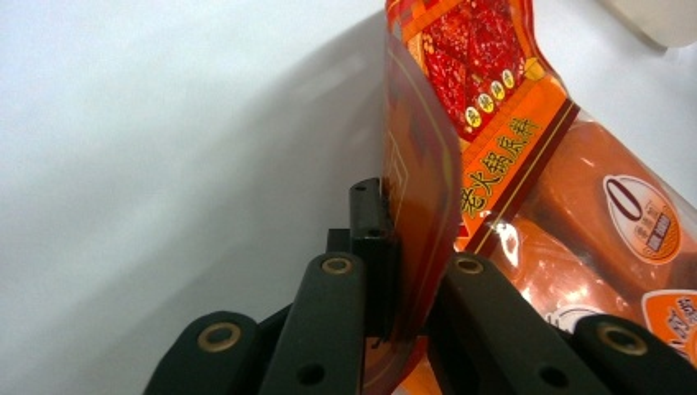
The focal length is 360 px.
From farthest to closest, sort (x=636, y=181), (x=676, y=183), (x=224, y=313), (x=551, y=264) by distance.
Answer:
(x=676, y=183), (x=636, y=181), (x=551, y=264), (x=224, y=313)

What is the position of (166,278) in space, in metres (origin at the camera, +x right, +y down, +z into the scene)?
(-0.047, 0.021, 0.093)

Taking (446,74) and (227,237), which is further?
(446,74)

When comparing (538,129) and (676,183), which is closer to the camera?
(538,129)

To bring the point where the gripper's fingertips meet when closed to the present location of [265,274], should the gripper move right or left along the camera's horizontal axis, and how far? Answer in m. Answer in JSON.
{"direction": "left", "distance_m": 0.033}

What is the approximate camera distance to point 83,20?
112 mm

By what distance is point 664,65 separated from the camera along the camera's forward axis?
238 mm

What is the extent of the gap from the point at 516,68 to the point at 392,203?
0.358 ft

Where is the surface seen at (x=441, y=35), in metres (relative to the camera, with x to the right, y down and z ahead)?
(0.032, -0.057, 0.125)

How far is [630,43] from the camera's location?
0.763 ft

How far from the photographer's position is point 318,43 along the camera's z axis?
5.59 inches

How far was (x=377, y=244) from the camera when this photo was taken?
7.7 cm

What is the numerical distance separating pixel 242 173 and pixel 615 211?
0.131m

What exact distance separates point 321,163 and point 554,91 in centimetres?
10.9

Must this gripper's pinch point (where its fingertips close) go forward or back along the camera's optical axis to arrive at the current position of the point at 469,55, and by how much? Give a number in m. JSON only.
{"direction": "forward", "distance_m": 0.021}

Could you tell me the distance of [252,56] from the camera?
0.129 m

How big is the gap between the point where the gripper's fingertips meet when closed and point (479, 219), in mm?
34

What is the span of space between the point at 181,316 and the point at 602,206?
14.1cm

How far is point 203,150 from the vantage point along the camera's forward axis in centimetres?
10.9

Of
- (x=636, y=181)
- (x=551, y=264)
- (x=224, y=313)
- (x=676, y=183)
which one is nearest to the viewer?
(x=224, y=313)

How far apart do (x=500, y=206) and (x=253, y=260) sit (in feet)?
0.271

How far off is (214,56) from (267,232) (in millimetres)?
66

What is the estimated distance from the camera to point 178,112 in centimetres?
11.1

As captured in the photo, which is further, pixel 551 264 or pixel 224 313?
pixel 551 264

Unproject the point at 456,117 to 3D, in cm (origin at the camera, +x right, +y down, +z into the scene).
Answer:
(4.0, -3.0, 13.4)

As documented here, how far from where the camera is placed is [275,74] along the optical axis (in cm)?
12.9

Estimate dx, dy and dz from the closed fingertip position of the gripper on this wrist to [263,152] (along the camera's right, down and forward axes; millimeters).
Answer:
(-37, -22, 2)
